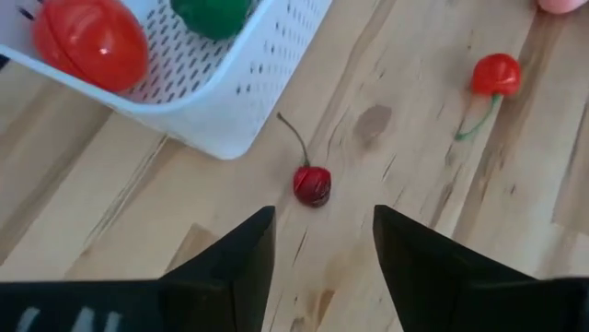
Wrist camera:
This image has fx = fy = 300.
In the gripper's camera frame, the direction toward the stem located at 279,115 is up.
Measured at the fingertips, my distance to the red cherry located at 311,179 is 60 mm.
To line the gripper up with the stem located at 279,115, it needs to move 22 mm left.
